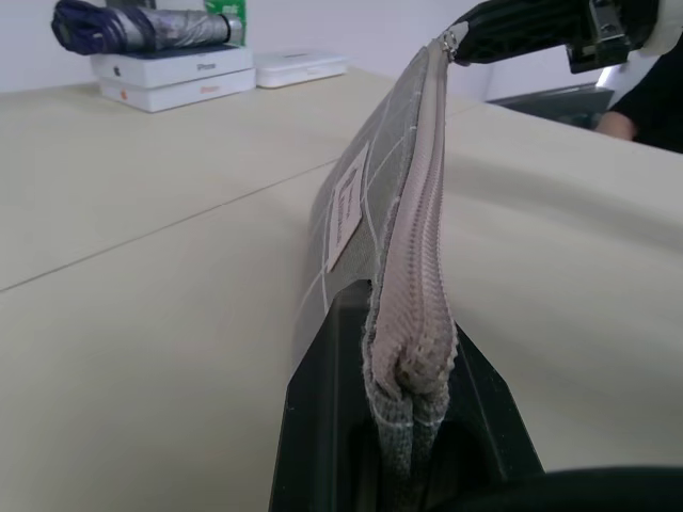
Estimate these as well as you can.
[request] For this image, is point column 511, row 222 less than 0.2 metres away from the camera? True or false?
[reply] False
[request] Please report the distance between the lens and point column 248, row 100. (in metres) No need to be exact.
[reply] About 0.52 metres
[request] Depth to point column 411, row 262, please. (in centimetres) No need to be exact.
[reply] About 7 centimetres
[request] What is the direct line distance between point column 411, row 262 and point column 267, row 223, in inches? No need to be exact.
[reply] About 9 inches
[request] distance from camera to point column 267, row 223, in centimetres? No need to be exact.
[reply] About 28 centimetres
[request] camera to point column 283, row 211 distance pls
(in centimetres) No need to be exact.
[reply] About 30 centimetres
